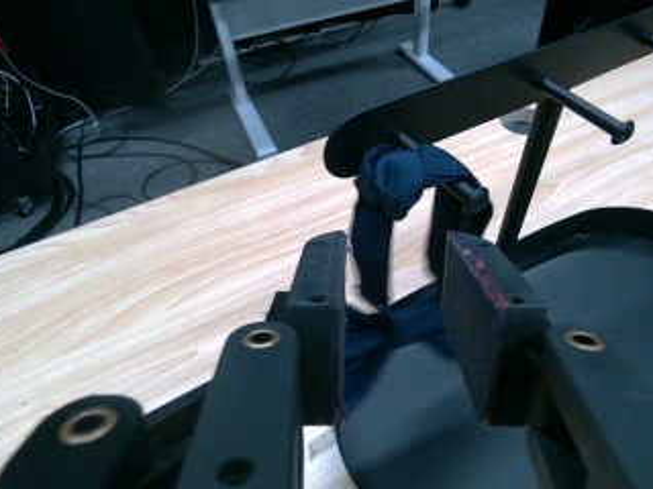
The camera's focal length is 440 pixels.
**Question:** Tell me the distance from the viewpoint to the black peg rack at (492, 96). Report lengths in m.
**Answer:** Approx. 0.158 m

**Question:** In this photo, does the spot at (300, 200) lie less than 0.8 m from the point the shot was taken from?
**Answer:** Yes

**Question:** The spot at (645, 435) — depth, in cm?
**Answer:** Approx. 4.8 cm

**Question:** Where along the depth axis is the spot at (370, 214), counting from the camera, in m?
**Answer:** Approx. 0.144 m

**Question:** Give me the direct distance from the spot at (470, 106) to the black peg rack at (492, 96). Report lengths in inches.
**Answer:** Approx. 0.4 in

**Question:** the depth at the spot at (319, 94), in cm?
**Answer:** Approx. 163.8 cm

